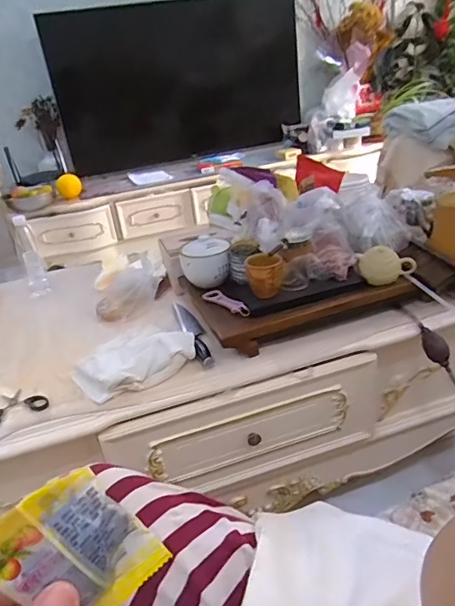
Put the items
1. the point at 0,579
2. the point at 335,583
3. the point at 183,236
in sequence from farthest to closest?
the point at 183,236, the point at 335,583, the point at 0,579

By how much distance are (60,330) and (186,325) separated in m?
0.30

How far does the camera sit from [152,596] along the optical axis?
442 mm

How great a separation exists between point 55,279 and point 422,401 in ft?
3.41

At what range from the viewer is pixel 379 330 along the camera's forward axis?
1004mm

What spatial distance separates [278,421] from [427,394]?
372 millimetres

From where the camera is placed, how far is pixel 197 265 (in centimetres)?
110.0

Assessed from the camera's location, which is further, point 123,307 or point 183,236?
point 183,236

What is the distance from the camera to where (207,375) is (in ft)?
3.05

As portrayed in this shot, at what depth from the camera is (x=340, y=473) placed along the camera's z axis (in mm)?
1183

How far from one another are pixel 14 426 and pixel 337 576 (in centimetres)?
63.3

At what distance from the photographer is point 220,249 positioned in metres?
1.10

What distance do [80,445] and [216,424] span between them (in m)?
0.26

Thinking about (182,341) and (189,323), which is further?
(189,323)

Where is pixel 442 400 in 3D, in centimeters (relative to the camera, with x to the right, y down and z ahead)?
(49.9, 22.8, 110.6)

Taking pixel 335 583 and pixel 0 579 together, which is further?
pixel 335 583

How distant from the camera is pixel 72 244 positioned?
9.183 feet

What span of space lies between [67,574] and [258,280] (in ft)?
2.69

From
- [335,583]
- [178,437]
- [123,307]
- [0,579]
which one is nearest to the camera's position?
[0,579]

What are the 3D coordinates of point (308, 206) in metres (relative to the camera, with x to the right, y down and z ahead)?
(0.179, -0.214, 1.050)

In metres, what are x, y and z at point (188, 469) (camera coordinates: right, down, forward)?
(-0.078, 0.336, 0.955)

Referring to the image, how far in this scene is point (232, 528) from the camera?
1.566ft

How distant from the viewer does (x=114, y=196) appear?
268.6 centimetres
